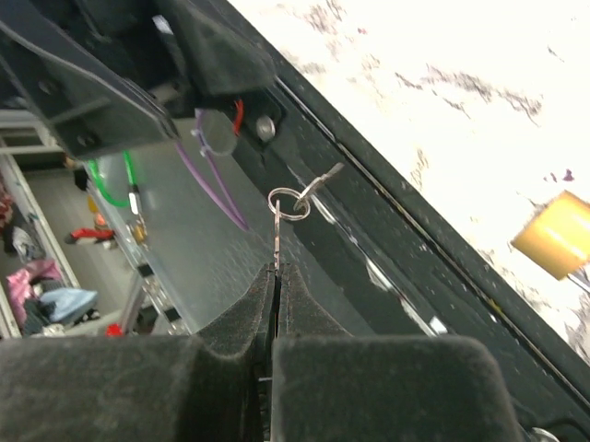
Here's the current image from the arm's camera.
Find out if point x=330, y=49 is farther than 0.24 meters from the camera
Yes
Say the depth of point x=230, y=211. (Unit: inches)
~21.5 inches
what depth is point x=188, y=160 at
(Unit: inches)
~23.0 inches
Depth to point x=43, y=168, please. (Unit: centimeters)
~248.4 centimeters
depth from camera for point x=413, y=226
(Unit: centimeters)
~36.5 centimeters
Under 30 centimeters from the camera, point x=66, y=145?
Yes
